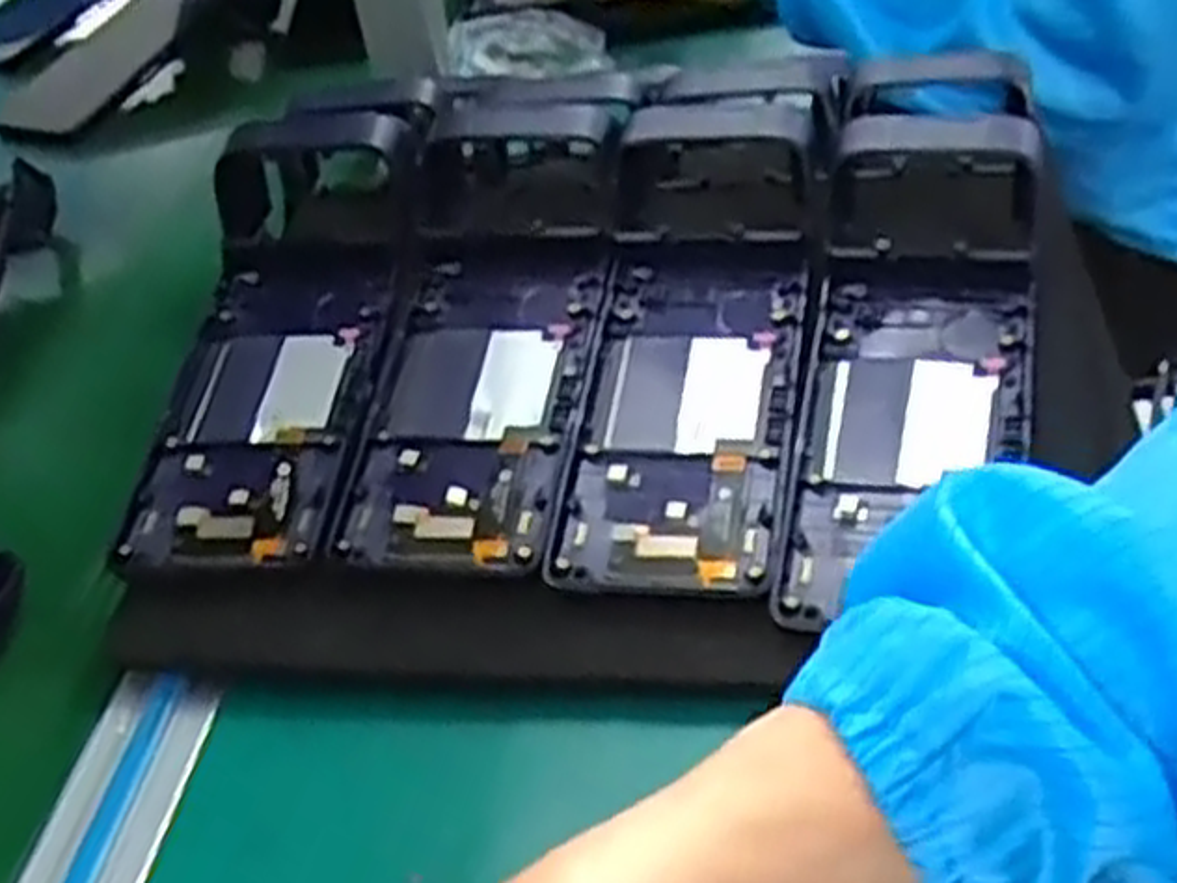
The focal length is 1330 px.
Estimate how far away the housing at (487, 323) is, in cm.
52.4
